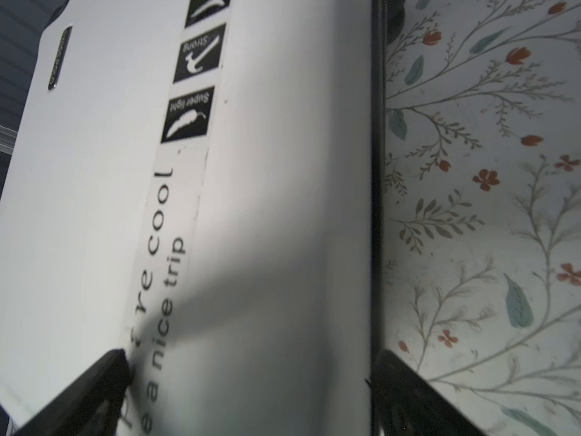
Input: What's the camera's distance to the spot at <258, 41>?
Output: 9.6 cm
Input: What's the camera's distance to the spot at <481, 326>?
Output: 22.7 cm
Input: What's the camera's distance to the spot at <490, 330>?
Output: 22.4 cm
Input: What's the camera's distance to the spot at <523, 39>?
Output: 25.9 cm
